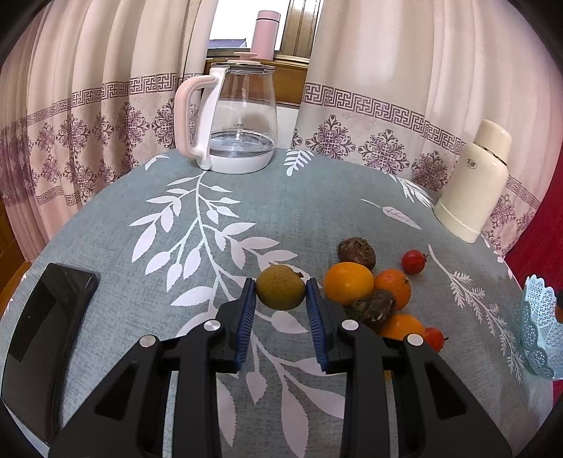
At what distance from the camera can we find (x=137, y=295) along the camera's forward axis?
0.469 feet

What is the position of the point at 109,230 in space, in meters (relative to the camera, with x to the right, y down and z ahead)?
(-0.187, 0.000, 0.184)

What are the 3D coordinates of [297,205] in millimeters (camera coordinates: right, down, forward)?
(24, -34, 289)

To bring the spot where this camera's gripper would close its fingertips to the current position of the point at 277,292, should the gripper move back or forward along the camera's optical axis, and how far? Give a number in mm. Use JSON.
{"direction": "back", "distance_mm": 18}

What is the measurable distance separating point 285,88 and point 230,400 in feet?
1.944

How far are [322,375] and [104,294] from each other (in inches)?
7.23

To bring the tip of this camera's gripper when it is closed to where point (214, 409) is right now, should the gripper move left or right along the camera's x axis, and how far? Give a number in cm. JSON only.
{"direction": "left", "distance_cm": 1.9}

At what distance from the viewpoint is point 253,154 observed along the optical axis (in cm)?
34.3

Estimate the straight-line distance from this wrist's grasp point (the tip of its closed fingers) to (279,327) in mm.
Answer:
43

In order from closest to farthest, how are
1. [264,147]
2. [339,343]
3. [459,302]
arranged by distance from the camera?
1. [339,343]
2. [459,302]
3. [264,147]

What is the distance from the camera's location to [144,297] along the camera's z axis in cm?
14.4

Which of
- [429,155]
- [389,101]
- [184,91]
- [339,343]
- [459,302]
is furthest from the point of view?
[429,155]

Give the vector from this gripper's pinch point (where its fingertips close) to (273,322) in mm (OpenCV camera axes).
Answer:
(-4, 35, 24)

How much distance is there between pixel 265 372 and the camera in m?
0.121

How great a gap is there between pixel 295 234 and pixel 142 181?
23.6cm

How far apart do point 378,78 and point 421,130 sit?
176 mm

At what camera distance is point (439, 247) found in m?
0.271

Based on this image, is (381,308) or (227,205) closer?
(381,308)

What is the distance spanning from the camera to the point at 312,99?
41.3cm

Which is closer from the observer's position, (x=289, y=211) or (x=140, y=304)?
(x=140, y=304)

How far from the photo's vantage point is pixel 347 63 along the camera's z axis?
37.8cm

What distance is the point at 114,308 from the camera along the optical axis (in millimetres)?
127

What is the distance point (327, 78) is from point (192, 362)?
0.524 m

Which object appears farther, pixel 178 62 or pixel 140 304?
pixel 178 62

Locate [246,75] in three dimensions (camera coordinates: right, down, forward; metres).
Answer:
(-0.050, -0.240, 0.269)

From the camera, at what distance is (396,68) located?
36.4cm

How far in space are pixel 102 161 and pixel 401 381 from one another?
81.4 cm
